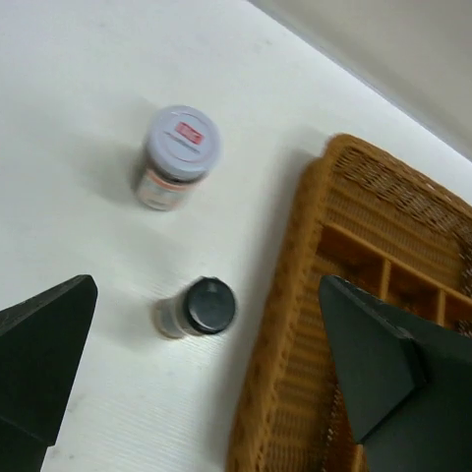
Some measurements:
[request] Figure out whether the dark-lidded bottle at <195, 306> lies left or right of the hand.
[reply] Left, that's it.
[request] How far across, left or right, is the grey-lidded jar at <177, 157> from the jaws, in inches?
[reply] 1.1 in to the left.
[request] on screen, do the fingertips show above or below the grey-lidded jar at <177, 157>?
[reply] In the photo, the fingertips are below the grey-lidded jar at <177, 157>.
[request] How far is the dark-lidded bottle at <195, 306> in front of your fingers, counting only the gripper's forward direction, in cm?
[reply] Something like 5.4 cm.
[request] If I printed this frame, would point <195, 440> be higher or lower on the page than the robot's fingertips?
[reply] Point <195, 440> is lower in the frame.
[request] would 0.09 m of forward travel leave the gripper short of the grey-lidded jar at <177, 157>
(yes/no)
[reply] Yes.
